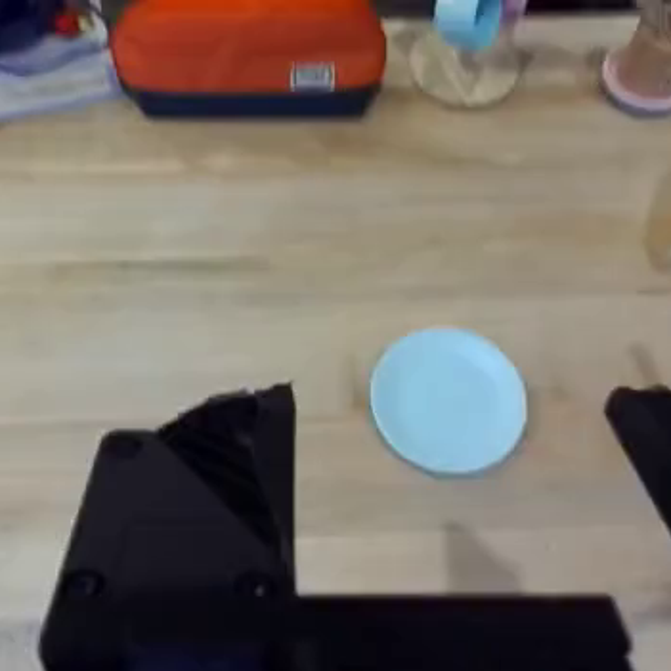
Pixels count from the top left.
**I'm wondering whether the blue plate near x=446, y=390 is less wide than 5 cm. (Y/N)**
N

